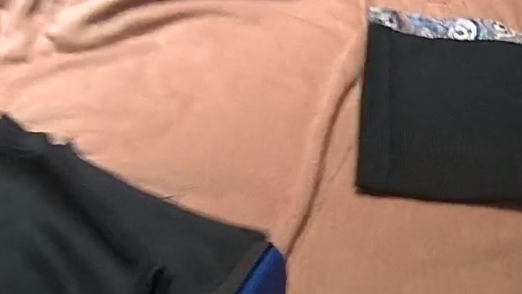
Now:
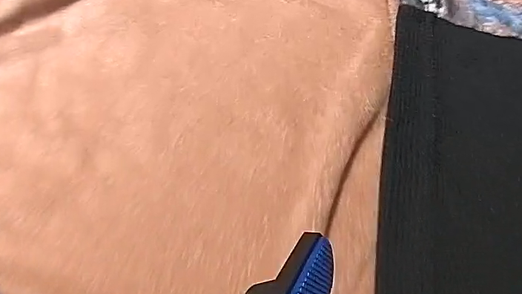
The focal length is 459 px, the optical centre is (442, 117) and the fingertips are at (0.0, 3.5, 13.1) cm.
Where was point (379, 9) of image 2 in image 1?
[356, 27]
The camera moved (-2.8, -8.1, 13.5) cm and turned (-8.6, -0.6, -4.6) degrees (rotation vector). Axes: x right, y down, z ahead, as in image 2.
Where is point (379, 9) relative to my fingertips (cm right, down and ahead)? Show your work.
Match in image 1: (356, 27)
Lens distortion: small
Without the rotation = (356, 27) rotated by (8.6, 0.6, 4.6) degrees = (368, -54)
Shift in y = -54 - 9 = -63 px
Pixels from centre = -54 - 117 = -171 px
Depth = (focal length · move down - pixels from centre · move ahead) / shift = (459 · (-8.1) - (-171) · 13.5) / (-63) = (-3717.9 - (-2308.5)) / (-63) = -1409.4 / (-63) = 22.4 cm
Right of the camera ≈ -3.2 cm
Down from the camera ≈ -5.4 cm
Offset = (right, down, depth) - fingertips = (-3.2, -5.4, 22.4) - (0.0, 3.5, 13.1) = (-3.2, -8.9, 9.3) cm
Between the fingers? no
